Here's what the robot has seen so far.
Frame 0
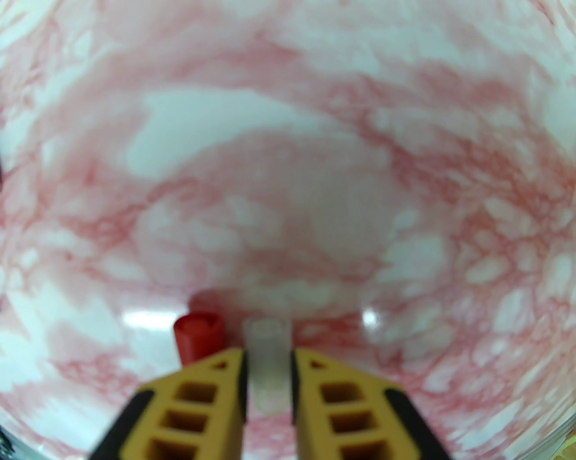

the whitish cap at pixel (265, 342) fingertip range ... 13 mm
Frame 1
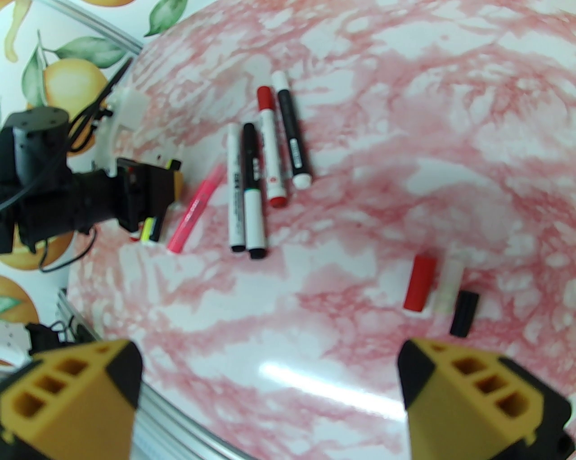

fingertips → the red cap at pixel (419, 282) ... 130 mm
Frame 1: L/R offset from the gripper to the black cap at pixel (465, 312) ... 123 mm to the right
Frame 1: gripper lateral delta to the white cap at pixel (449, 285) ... 117 mm to the right
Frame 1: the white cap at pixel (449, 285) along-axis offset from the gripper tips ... 71 mm
